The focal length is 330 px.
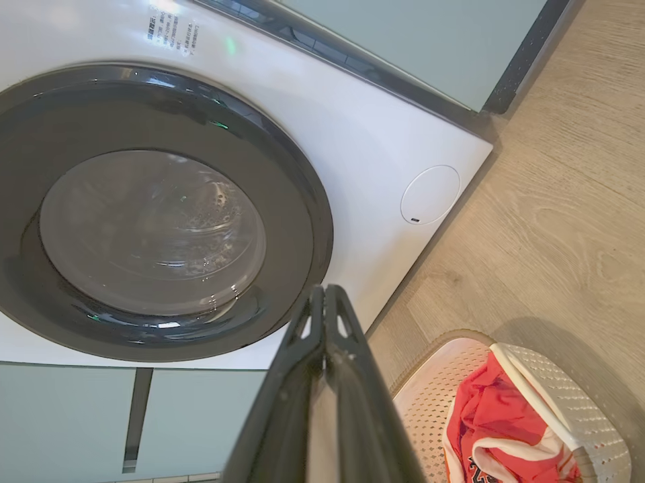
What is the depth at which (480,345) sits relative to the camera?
1.378 ft

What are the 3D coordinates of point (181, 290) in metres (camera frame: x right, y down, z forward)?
(-0.237, 0.082, 0.554)

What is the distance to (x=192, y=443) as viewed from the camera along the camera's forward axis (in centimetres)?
83.9

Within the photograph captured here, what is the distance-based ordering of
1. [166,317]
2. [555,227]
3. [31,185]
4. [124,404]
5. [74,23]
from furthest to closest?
[124,404], [166,317], [555,227], [31,185], [74,23]

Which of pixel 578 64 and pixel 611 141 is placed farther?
pixel 578 64

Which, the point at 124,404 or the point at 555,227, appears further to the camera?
the point at 124,404

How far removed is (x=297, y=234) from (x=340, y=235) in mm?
91

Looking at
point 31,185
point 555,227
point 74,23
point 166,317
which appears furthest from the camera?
point 166,317

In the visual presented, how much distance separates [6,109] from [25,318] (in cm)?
29.7

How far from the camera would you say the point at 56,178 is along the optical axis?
387 millimetres

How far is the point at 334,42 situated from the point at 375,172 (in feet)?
0.59

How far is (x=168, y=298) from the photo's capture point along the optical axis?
0.55 meters

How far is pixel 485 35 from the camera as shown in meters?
0.43

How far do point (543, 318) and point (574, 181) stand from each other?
187mm

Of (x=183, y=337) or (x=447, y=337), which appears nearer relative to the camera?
(x=447, y=337)

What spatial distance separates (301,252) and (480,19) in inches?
15.49

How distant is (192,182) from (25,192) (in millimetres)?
191

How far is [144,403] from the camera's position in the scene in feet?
2.25

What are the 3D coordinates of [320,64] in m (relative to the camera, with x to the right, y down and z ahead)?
(-0.002, -0.212, 0.393)

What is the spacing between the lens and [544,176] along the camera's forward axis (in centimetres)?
47.1

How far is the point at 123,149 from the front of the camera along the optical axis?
14.84 inches

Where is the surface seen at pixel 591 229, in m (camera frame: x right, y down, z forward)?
(0.336, -0.015, 0.406)

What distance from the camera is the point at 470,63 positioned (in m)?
0.45
